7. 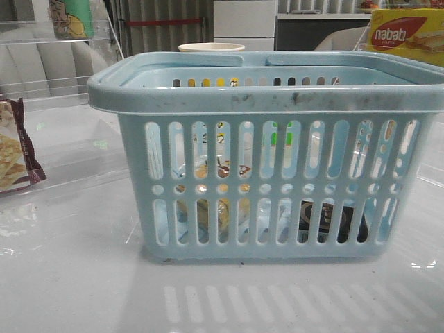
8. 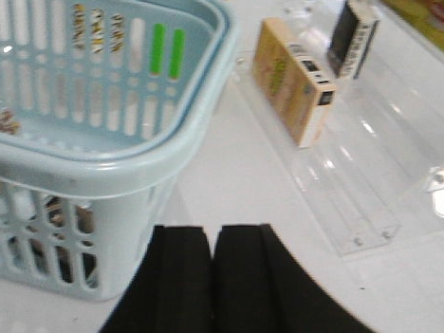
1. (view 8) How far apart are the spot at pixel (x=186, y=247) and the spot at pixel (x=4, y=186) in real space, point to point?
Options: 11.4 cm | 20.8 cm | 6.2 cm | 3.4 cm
20.8 cm
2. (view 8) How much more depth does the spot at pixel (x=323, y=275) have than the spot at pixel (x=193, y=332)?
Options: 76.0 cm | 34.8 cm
34.8 cm
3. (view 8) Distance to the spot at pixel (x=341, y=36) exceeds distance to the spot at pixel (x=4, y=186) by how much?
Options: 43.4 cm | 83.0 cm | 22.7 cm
22.7 cm
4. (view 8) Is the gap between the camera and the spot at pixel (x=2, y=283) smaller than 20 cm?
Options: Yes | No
No
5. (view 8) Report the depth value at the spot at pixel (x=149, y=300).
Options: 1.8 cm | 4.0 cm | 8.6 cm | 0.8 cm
8.6 cm
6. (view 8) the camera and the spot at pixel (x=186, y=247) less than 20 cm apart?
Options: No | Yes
Yes
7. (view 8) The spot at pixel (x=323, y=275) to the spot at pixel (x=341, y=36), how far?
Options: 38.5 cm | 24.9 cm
24.9 cm
